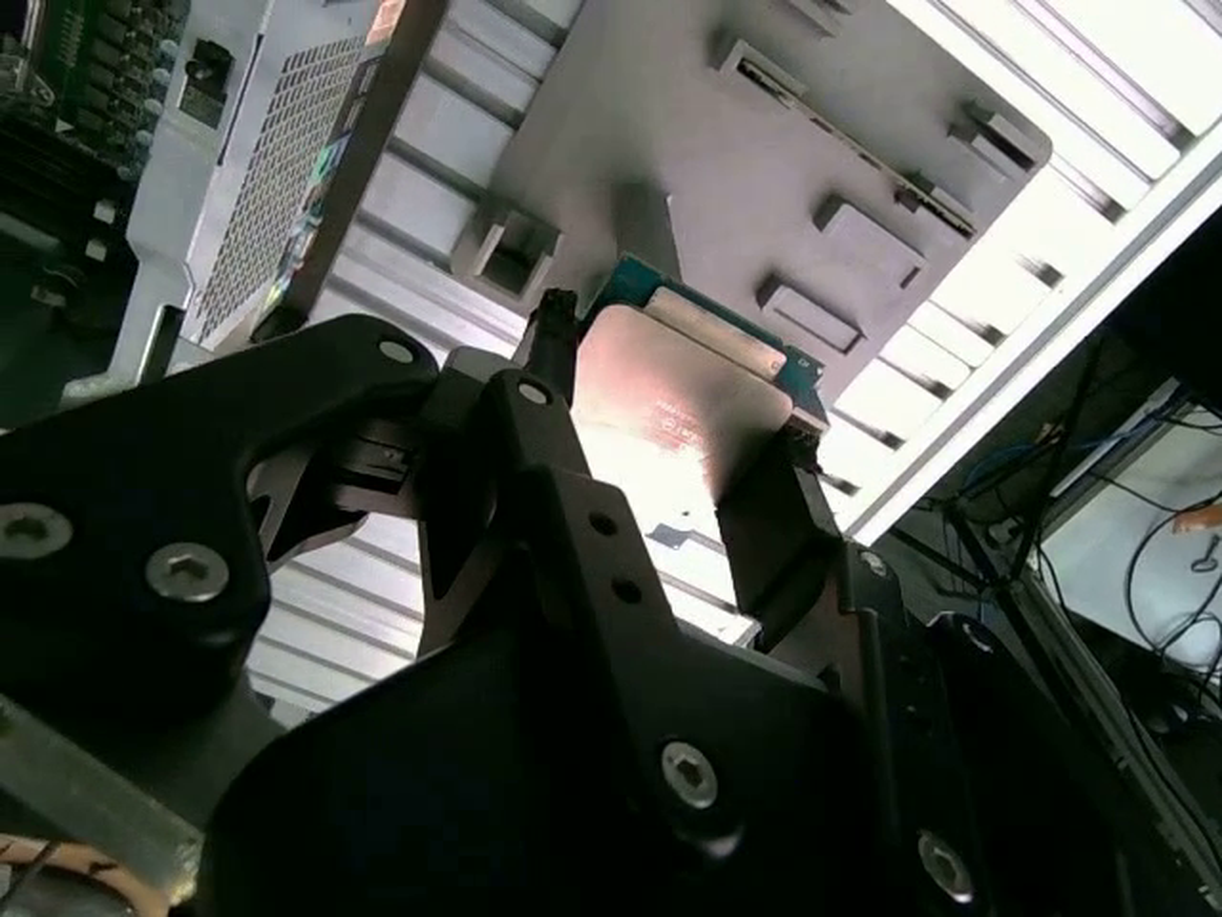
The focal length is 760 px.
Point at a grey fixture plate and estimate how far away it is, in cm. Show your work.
Location: (634, 106)
Opposite edges: (558, 58), (947, 269)
Size in pixels = √((947 − 558)² + (269 − 58)²) = 443 px
Real size ≈ 21.5 cm
Depth = focal length × real size / size in pixels = 760 × 21.5 / 443 = 36.9 cm
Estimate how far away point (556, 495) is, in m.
0.09
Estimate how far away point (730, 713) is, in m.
0.08
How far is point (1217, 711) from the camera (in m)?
1.72
